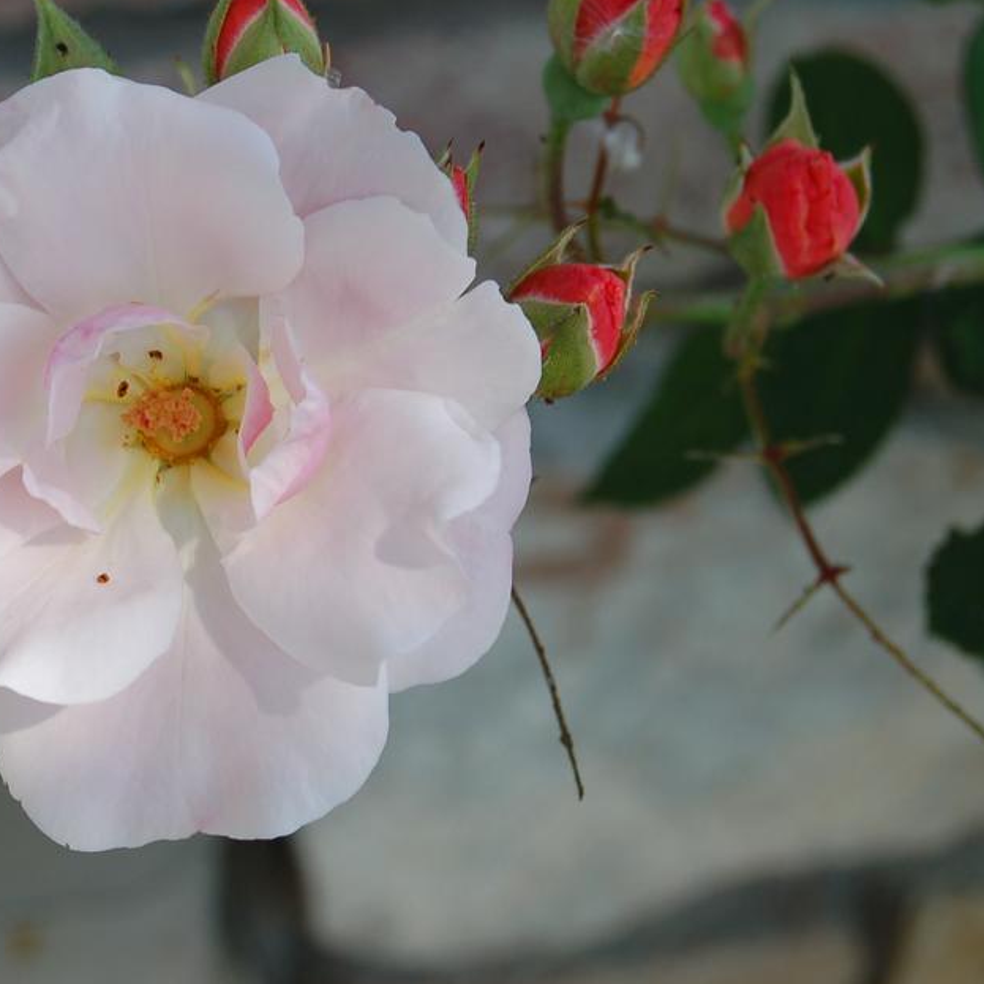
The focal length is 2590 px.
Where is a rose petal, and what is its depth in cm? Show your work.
Location: (195, 738)
Edges: (5, 774), (384, 705)
Size in pixels = √((384 - 5)² + (774 - 705)²) = 385 px
Real size ≈ 3.4 cm
Distance from the camera = focal length × real size / size in pixels = 2590 × 3.4 / 385 = 22.9 cm
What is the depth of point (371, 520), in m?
0.22
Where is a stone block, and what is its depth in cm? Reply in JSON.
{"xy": [702, 703], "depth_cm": 40.4}
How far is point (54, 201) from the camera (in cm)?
22.2
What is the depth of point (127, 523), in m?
0.24
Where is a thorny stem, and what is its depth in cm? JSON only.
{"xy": [861, 616], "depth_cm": 24.4}
